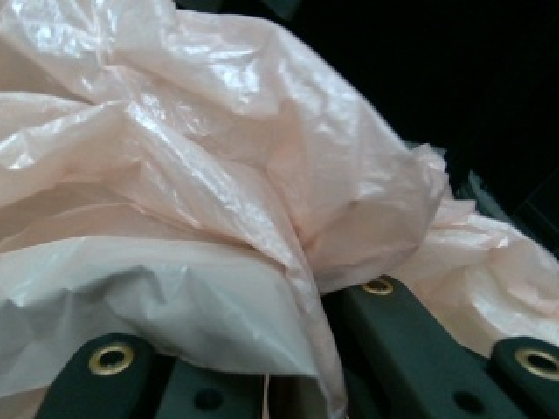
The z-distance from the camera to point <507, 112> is 134 centimeters.
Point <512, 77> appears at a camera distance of 127 centimeters.
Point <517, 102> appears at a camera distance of 132 centimeters.
